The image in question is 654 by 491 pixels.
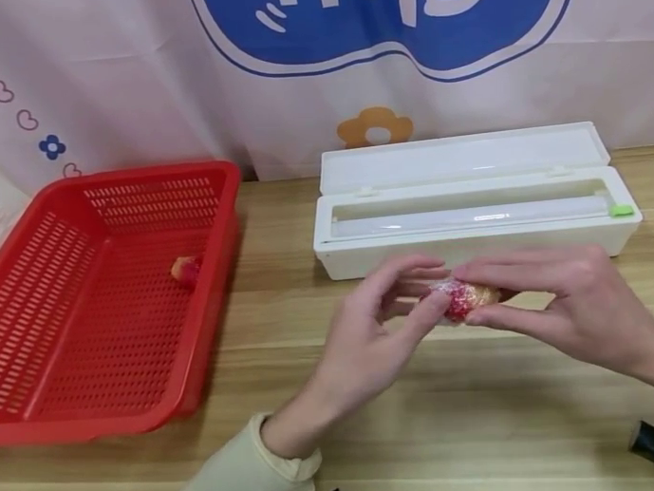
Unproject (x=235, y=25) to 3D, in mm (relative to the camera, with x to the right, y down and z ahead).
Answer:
(-94, -254, 475)

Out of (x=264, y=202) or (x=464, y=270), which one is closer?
(x=464, y=270)

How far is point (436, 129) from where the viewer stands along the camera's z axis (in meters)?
0.603

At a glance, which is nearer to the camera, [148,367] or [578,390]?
[578,390]

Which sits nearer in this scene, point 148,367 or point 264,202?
point 148,367

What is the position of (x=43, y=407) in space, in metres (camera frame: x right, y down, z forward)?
(-0.301, 0.192, 0.532)

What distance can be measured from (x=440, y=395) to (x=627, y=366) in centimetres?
19.8

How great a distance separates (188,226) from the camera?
0.639 m

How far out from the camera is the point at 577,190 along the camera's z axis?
19.82 inches

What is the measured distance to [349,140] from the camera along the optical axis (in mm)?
619

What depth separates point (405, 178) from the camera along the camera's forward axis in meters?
0.526

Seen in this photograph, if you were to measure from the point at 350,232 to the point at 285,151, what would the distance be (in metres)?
0.205

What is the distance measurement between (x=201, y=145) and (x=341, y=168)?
0.207 meters

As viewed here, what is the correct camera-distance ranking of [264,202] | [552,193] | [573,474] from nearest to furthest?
[573,474]
[552,193]
[264,202]

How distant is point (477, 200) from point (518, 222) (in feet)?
0.222

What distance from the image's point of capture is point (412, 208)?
1.725 feet

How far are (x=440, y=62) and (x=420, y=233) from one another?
0.748ft

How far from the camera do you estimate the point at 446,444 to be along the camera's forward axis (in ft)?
1.359

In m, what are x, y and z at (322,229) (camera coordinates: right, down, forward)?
(-0.004, -0.021, 0.519)

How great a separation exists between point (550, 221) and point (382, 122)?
0.261 meters

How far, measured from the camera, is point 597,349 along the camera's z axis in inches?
10.96

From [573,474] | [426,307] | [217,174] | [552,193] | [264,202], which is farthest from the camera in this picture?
[264,202]

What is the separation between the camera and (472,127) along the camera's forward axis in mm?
594
